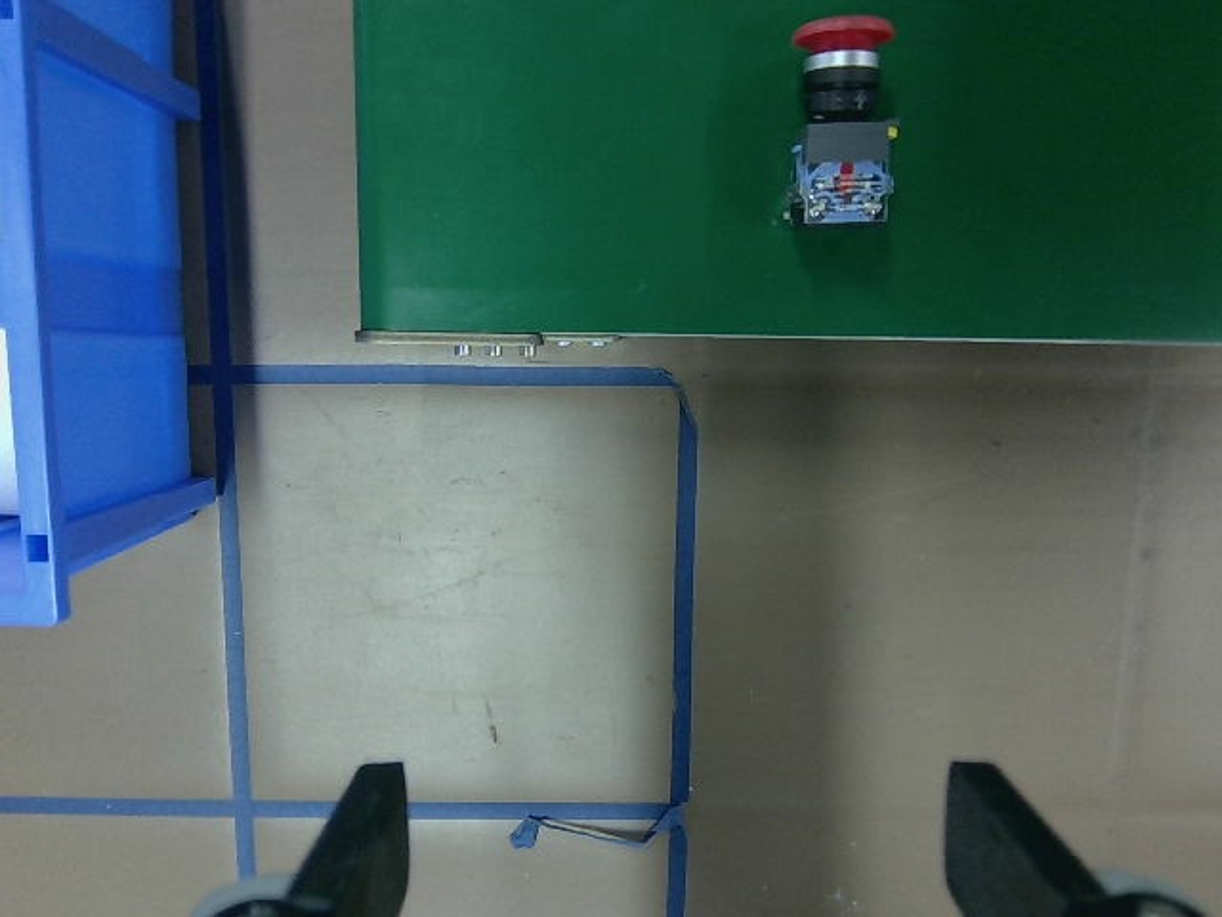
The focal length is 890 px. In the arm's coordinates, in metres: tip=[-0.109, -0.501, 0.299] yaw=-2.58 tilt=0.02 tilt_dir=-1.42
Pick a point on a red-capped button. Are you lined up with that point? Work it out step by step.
Red-capped button: pixel (837, 33)
Where the gripper would land: (638, 518)
Offset right in the picture ≈ 0.076 m
Offset up in the picture ≈ 0.204 m
Picture right, in the arm's axes = (cos(yaw), sin(yaw)) = (cos(-2.58), sin(-2.58)) = (-0.846, -0.533)
Picture up, in the arm's axes = (-sin(yaw), cos(yaw)) = (0.533, -0.846)
Move = offset right · picture right + offset up · picture up = 0.076 · (-0.846, -0.533) + 0.204 · (0.533, -0.846) = (0.044, -0.213) m
Goal = tip + move = (-0.109, -0.501) + (0.044, -0.213) = (-0.065, -0.714) m
Length of the move = √(0.044² + (-0.213)²) = 0.217 m
Lined up (within 0.02 m)? 0.217 ≥ 0.02, so no
